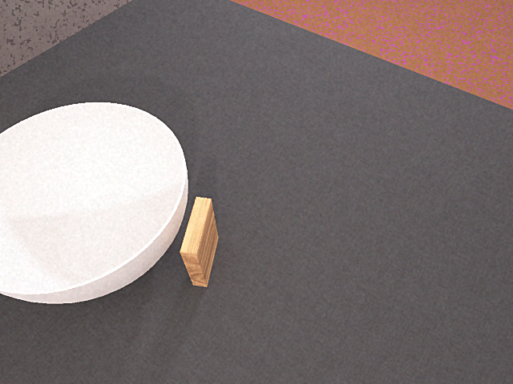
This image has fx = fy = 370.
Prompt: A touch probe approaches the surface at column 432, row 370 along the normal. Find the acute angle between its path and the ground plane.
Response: 90°.

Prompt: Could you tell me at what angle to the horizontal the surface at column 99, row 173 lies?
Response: 50°.

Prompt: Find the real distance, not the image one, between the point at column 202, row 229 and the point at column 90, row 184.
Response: 17.0 cm.

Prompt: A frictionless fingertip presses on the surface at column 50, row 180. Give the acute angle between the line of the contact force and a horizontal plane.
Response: 33°.

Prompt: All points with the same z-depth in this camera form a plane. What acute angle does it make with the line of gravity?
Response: 56°.

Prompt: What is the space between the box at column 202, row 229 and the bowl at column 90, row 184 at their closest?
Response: 0.7 cm.

